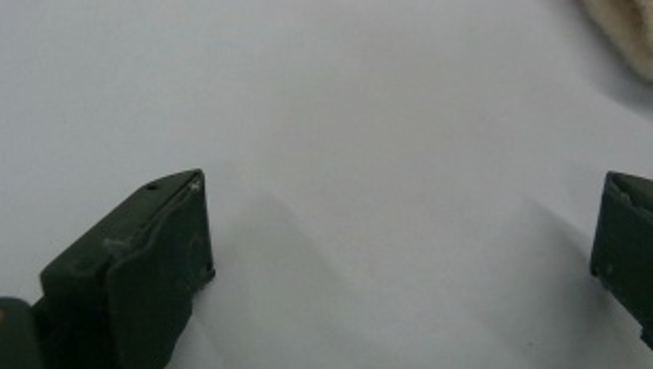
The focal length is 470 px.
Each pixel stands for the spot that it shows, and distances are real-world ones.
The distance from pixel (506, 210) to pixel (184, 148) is 8.1 cm.
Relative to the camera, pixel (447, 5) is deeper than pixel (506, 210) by 2.9 cm.
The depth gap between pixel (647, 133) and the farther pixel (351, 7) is 2.4 cm.
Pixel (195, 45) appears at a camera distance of 13.4 cm.
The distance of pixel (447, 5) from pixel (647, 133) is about 6.7 cm.
